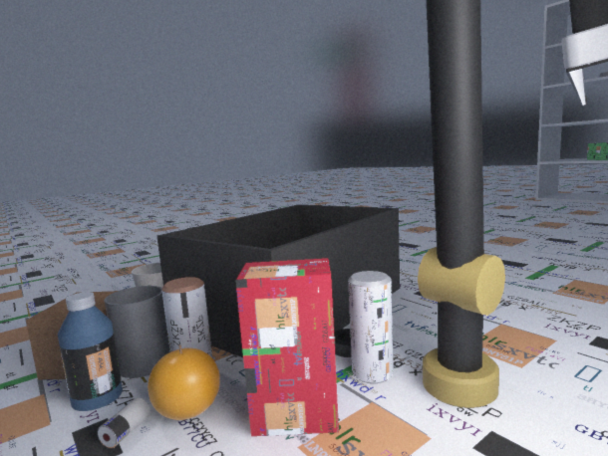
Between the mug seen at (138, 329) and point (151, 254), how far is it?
80.0 cm.
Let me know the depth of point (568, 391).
46.1 cm.
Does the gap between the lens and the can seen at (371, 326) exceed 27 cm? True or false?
True.
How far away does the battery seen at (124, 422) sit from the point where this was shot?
42.3 cm.
